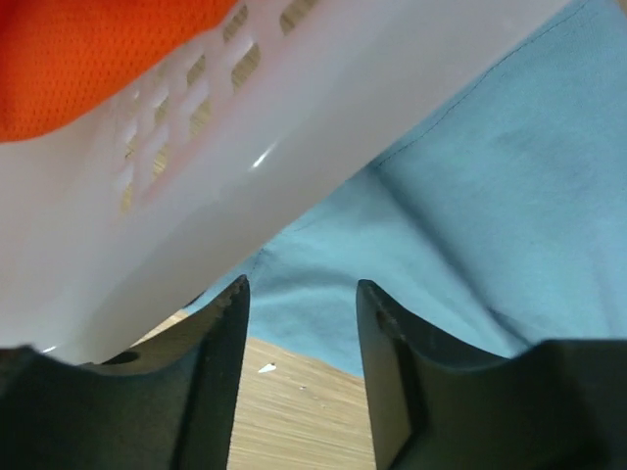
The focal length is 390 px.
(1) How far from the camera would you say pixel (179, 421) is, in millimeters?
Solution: 66 mm.
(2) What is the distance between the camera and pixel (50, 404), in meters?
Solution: 0.038 m.
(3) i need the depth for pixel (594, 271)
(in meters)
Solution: 0.243 m.
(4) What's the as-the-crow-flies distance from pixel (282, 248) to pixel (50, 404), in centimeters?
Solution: 16.6 cm.
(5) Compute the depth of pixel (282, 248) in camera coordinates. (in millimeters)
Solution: 203 mm.
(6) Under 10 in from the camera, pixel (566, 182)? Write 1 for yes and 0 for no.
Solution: 1
